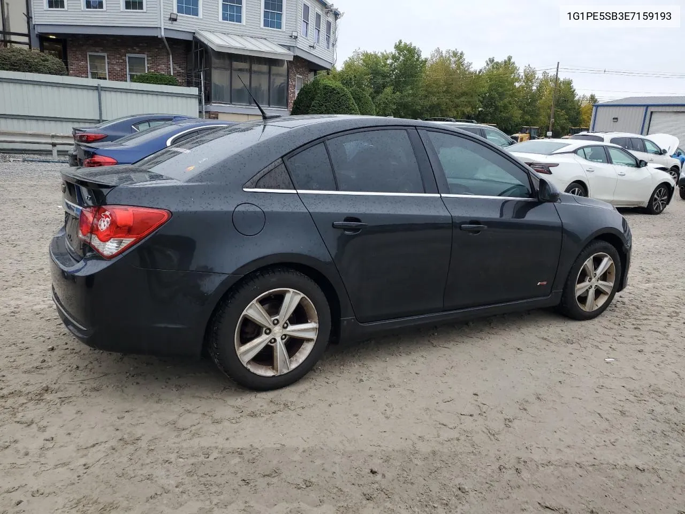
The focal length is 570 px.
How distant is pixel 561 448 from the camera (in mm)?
3033

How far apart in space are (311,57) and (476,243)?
29.2 m

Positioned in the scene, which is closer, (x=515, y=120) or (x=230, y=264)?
(x=230, y=264)

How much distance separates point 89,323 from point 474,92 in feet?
221

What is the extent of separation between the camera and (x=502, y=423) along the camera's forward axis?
3.27m

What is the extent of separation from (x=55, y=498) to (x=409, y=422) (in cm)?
179

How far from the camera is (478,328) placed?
188 inches

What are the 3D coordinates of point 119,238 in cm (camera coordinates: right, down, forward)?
(-117, -10, 301)

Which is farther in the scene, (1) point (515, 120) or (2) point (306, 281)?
(1) point (515, 120)

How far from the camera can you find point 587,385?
3.79 m

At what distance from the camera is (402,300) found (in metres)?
3.88

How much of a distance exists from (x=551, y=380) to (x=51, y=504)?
3.00 m

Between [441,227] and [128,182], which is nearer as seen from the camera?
[128,182]

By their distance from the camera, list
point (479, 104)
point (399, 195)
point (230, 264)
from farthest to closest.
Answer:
point (479, 104) → point (399, 195) → point (230, 264)

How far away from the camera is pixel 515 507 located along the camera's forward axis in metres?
2.57

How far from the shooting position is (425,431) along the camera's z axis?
3.15 metres

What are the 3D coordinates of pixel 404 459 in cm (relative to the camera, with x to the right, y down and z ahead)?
(31, 102, 288)

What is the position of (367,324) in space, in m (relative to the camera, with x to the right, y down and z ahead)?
(0.17, 0.44, 3.78)

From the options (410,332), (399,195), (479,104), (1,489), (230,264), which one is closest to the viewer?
(1,489)

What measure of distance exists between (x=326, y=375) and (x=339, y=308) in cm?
49

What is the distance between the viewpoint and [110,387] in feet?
11.4

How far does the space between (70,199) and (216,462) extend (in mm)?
1849

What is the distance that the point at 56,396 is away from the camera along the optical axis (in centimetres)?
332
